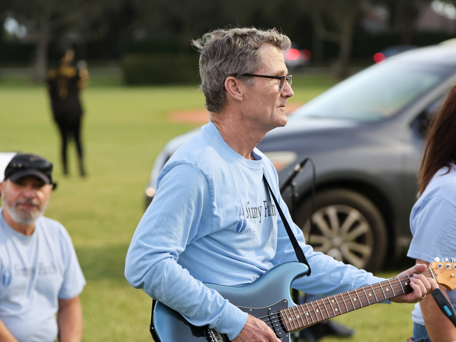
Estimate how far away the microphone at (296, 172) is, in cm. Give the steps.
Opposite edges: (307, 157), (281, 192)
Real size across the line of sight ≈ 23.8 cm
Size in pixels = √((307 − 281)² + (192 − 157)²) = 44 px
Focal length ≈ 1540 px
Depth = focal length × real size ÷ size in pixels = 1540 × 23.8 ÷ 44 = 833.0 cm
